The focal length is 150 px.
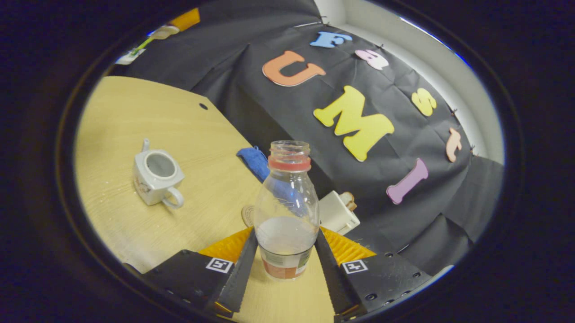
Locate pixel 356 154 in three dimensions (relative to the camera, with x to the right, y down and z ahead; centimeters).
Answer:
(32.4, -5.7, 63.3)

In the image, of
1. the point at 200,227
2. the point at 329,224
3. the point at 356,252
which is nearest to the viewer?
the point at 356,252

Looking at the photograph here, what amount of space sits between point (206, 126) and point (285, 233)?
22.31 inches

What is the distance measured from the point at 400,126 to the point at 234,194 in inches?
34.09

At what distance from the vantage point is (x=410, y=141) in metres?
0.58

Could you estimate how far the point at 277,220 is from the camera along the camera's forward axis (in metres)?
0.10

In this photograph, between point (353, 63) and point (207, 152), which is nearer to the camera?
point (207, 152)

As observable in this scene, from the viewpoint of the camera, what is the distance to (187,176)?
251 millimetres

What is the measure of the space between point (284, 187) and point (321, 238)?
6.5 cm

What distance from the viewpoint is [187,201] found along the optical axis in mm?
204

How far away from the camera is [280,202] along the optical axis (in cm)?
9.7

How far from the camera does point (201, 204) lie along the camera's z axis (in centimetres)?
22.8

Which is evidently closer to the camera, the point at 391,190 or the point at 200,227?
the point at 200,227

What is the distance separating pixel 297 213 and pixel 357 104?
0.76m

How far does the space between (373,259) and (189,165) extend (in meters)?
0.36

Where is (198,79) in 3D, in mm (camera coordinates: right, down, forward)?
(-638, -694, 689)

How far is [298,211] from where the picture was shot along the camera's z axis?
9.7cm

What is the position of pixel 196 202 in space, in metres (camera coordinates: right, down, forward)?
(-0.172, 0.079, 0.221)

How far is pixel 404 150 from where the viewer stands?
585 millimetres

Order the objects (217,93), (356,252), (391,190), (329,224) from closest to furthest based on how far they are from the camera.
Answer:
1. (356,252)
2. (329,224)
3. (391,190)
4. (217,93)

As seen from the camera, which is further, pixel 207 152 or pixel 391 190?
pixel 391 190

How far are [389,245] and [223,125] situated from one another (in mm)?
1200

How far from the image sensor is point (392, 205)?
59.4 centimetres
